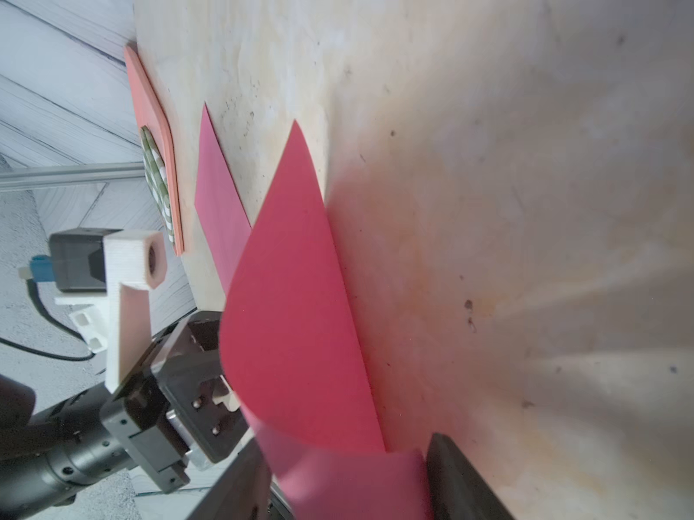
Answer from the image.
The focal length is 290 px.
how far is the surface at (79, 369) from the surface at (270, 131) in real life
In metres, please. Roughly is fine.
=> 0.86
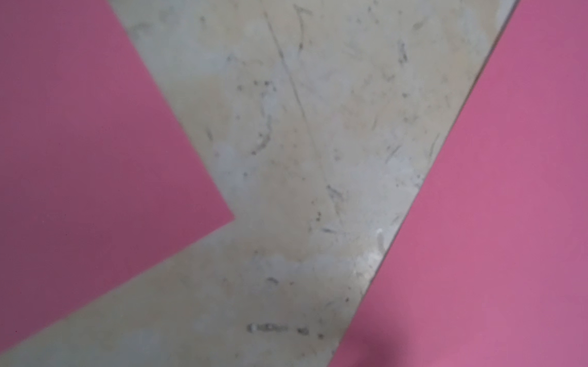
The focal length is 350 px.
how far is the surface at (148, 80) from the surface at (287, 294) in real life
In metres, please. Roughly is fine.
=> 0.05
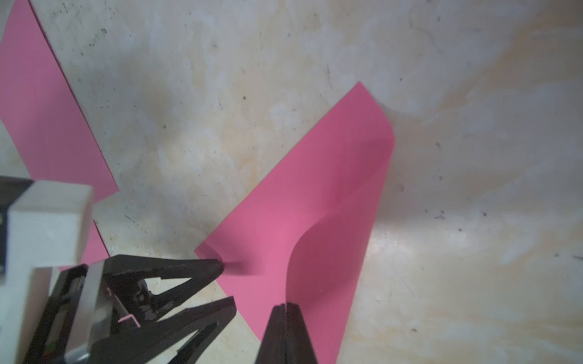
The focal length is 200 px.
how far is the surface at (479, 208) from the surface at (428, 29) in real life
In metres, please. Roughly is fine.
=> 0.08
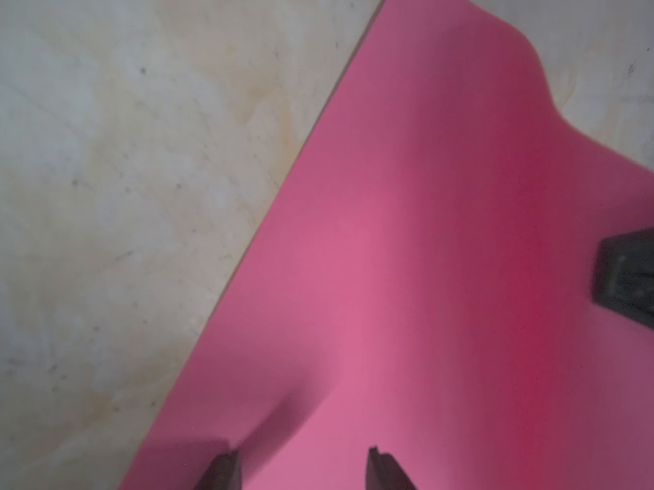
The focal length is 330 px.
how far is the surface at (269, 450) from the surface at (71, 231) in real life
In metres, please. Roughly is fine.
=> 0.08
